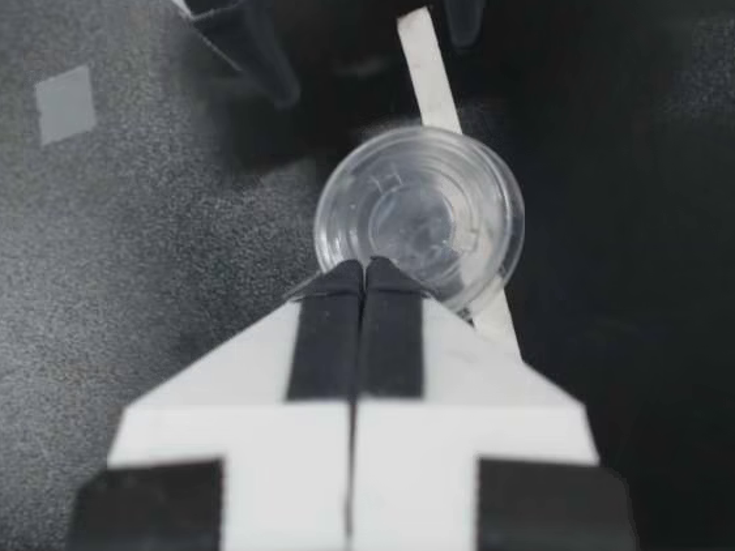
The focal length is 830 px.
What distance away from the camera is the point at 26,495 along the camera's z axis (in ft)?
0.73

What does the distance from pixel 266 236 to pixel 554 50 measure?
0.289ft

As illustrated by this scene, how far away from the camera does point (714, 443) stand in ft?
0.60

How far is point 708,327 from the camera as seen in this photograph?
0.621ft

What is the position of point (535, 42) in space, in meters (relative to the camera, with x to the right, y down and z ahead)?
(0.043, -0.060, 0.214)

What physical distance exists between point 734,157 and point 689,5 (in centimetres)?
4.0

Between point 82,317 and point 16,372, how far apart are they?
0.99 inches

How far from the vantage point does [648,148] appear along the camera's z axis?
0.661 feet

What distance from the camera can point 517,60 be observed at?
0.21 meters

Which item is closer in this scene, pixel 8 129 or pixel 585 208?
pixel 585 208

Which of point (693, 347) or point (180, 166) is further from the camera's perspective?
point (180, 166)

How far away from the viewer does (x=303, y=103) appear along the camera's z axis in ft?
0.75

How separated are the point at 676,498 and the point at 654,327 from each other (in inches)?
1.51

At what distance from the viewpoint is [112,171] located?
0.24 metres

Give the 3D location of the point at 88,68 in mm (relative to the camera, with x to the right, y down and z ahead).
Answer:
(-84, -62, 249)

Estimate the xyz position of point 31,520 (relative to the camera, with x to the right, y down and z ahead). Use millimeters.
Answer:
(-91, 66, 222)

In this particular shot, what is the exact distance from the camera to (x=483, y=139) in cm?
21.2

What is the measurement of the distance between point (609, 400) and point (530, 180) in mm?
56

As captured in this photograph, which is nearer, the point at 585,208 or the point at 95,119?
the point at 585,208

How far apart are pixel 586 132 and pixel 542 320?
4.8 cm

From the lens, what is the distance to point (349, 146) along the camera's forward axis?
22.2cm
